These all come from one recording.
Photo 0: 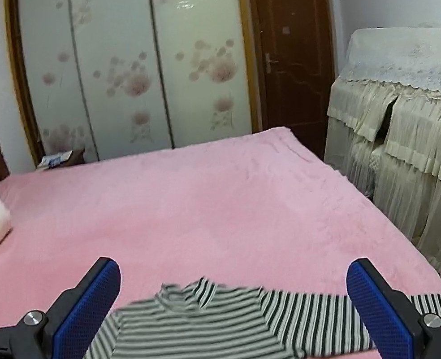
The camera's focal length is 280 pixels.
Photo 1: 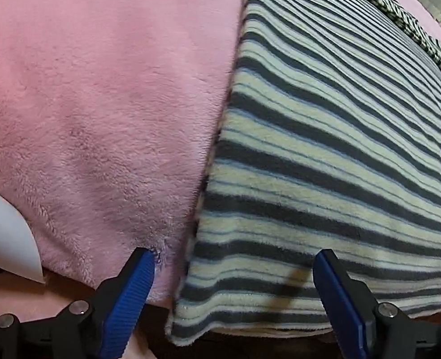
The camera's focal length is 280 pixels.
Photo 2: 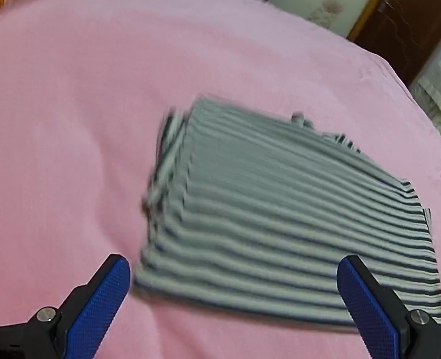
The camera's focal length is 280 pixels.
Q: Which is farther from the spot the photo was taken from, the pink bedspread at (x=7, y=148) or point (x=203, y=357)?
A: the pink bedspread at (x=7, y=148)
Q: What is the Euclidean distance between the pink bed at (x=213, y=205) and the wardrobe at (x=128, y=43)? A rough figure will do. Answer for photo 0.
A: about 6 feet
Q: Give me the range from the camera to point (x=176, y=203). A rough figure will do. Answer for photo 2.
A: about 1 foot
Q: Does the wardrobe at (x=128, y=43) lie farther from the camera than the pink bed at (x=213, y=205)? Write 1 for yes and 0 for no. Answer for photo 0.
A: 1
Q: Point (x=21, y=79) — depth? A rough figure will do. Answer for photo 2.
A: about 1 foot
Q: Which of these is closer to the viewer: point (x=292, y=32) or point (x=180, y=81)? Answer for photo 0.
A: point (x=180, y=81)
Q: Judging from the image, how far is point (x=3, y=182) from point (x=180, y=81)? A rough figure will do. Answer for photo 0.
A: about 5 feet
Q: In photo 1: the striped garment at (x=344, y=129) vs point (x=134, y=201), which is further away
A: the striped garment at (x=344, y=129)
